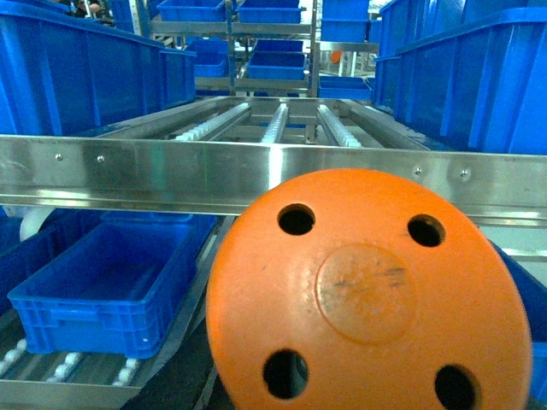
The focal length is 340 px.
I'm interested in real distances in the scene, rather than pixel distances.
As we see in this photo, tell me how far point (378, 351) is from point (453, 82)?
564 millimetres

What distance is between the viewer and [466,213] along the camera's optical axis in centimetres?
44.3

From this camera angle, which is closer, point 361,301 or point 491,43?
point 361,301

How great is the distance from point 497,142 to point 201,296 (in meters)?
0.832

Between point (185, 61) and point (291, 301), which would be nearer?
point (291, 301)

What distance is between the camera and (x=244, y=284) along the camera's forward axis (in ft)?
0.241

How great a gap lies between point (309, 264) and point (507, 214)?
468 mm

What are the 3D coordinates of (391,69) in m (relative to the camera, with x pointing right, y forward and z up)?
(0.329, 1.004, 0.423)

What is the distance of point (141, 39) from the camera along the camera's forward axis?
2.369 feet

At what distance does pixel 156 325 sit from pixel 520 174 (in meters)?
0.763

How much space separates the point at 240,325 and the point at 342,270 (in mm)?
24

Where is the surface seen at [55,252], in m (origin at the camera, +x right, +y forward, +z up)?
(-0.744, 1.135, -0.131)

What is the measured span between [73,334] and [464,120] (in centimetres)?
89.0

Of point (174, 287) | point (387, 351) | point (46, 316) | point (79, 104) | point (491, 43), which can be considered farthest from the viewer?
point (174, 287)

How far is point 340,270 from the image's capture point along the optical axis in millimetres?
73

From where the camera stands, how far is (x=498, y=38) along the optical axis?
1.338ft

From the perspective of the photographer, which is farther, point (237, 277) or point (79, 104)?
point (79, 104)

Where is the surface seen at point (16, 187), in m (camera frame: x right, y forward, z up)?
(-0.352, 0.456, 0.034)

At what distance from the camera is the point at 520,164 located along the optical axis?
16.28 inches

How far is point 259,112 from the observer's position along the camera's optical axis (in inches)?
50.90

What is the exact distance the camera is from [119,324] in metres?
0.752

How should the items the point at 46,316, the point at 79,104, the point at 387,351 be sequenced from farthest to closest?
the point at 46,316, the point at 79,104, the point at 387,351

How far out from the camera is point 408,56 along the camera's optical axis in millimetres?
744
